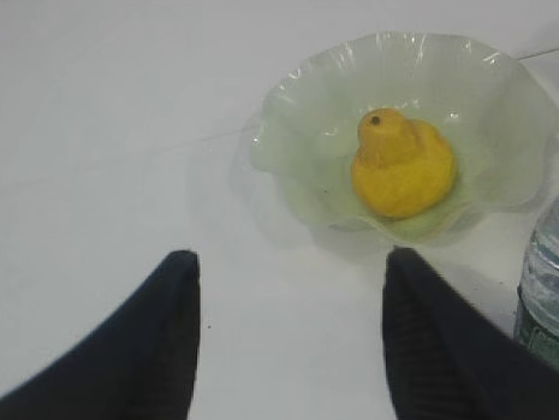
Q1. From this vantage point, how far off is the yellow pear (m)? Answer in a sentence.
A1. The depth is 0.399 m.

Q2. Judging by the image, how wide do you think the pale green plate is (m)? Tell me briefly.
A2. Maybe 0.211 m.

Q3. What is the depth value of the pale green plate (m)? Answer in a sentence.
A3. The camera is 0.494 m from the pale green plate.

Q4. I'd like to know the width of the yellow pear. (in m) Answer in a sentence.
A4. It's about 0.069 m across.

Q5. What is the direct line distance between the yellow pear at (403, 166) and the pale green plate at (453, 82) (m)? Tell me briefly.
A5. Best guess: 0.130 m.

